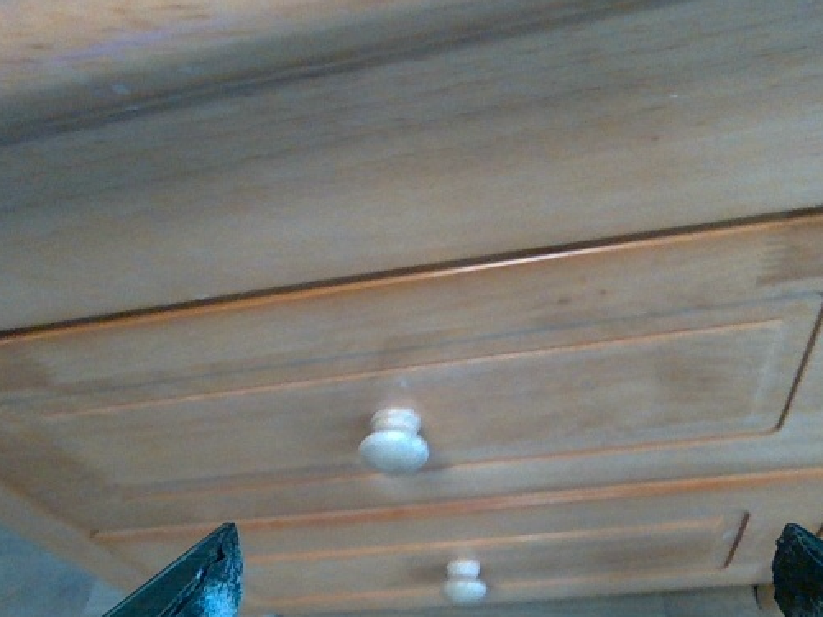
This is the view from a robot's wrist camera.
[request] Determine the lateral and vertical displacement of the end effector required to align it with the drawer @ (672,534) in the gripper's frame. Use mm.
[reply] right 108 mm, down 157 mm
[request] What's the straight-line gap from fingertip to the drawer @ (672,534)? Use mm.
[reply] 259 mm
